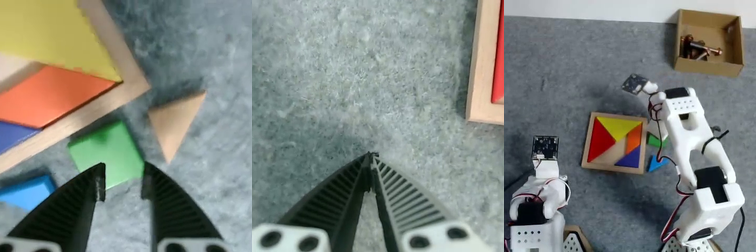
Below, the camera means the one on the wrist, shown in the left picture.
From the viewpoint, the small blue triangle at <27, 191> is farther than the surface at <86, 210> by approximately 44 mm.
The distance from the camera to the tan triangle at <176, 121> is 132 mm.
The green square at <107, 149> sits 135 mm from the camera.
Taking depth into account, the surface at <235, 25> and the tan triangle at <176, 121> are 59 mm apart.
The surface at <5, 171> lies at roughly 146 mm from the camera.
